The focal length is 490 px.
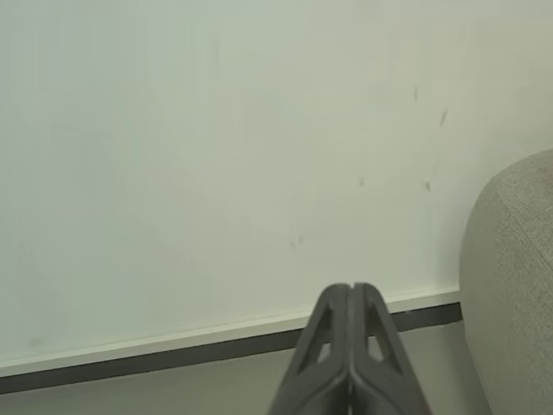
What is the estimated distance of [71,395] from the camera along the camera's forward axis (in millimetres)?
850

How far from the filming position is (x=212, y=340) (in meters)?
0.79

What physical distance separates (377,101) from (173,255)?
1.198ft

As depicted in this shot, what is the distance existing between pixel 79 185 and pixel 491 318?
22.25 inches

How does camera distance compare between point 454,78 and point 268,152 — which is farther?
point 268,152

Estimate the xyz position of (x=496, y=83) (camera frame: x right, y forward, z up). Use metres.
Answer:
(0.269, 0.584, 0.155)

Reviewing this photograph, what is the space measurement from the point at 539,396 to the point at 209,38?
20.55 inches

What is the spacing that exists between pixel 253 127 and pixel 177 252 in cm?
22.0

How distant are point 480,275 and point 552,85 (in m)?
0.28

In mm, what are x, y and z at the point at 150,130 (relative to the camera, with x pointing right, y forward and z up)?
(-154, 675, 94)

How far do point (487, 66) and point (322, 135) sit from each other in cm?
21.9

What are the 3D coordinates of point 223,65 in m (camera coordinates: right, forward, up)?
(-0.058, 0.629, 0.166)

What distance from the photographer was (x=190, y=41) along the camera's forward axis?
2.047ft

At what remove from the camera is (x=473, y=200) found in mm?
646

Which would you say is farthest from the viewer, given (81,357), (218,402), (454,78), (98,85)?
(81,357)

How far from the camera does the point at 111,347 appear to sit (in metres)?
0.83

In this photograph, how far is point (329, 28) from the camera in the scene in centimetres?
59.3

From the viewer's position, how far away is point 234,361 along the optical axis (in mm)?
810

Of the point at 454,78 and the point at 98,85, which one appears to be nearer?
the point at 454,78

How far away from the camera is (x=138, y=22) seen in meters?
0.62

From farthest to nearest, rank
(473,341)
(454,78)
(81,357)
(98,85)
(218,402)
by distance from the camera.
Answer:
(81,357), (218,402), (98,85), (454,78), (473,341)

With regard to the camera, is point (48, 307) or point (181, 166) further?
point (48, 307)

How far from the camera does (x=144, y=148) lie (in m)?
0.69
